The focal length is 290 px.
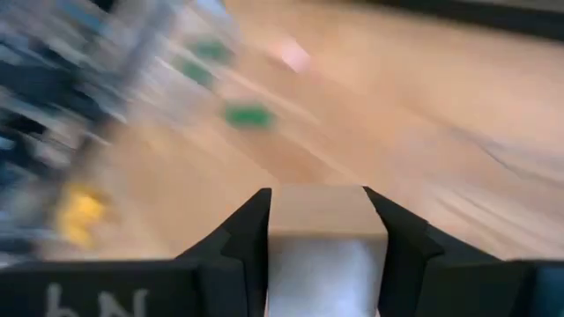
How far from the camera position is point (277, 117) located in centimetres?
38.0

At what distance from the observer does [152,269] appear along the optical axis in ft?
0.116

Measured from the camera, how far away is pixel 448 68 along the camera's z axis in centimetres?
28.1

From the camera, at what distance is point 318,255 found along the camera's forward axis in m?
0.075

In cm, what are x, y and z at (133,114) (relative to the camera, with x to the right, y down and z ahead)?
(-29.6, -8.2, 57.1)

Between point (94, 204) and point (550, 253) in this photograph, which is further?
point (94, 204)

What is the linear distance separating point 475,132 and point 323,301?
0.244 meters

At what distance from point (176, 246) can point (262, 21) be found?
368 millimetres

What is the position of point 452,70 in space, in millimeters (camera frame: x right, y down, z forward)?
(172, -85, 279)

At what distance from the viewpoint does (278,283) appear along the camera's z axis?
79 mm

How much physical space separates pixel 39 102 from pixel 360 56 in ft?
1.981

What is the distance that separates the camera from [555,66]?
23.5 cm

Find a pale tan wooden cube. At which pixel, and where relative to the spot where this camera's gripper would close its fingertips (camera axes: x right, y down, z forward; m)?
[319,217], offset (0.001, -0.001, -0.028)

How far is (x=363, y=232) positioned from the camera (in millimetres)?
74

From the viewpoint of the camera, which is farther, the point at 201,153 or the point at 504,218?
the point at 201,153

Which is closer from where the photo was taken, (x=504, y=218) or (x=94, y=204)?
(x=504, y=218)

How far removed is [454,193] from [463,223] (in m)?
0.026

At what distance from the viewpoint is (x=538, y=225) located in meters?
0.211
